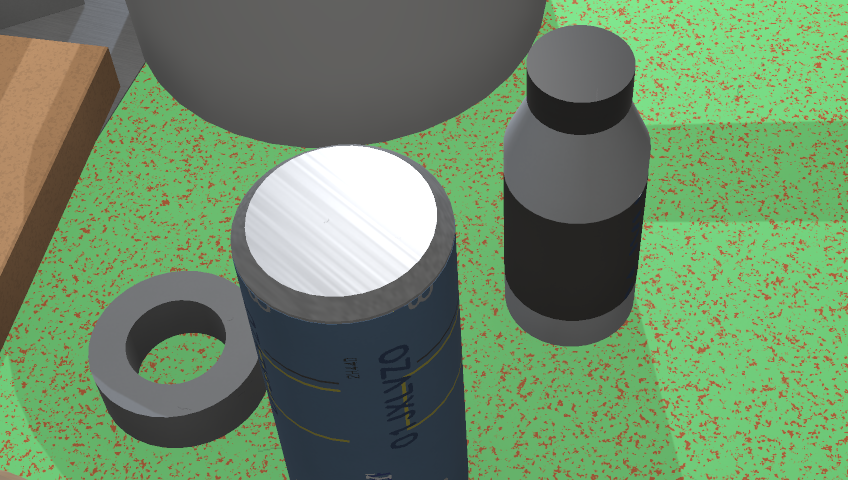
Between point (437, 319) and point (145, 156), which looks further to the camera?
point (145, 156)

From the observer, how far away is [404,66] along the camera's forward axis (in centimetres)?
49.9

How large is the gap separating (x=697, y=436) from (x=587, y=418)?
3.4cm

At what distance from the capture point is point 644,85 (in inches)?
21.22

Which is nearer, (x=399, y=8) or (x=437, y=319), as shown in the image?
(x=437, y=319)

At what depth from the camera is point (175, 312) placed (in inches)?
18.52

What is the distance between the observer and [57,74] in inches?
20.66

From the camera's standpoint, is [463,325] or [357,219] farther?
[463,325]

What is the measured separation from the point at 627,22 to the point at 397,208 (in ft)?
0.826

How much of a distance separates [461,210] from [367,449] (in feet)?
0.510

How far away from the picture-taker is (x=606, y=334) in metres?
0.469

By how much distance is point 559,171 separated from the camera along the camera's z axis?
1.333 ft

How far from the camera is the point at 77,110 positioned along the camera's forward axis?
514 millimetres

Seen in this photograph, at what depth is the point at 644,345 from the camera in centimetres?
46.8

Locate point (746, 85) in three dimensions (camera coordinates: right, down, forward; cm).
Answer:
(12.0, -5.8, 53.6)

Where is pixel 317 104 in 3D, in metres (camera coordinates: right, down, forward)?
(-0.038, -0.048, 0.508)

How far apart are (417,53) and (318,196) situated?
0.167 meters
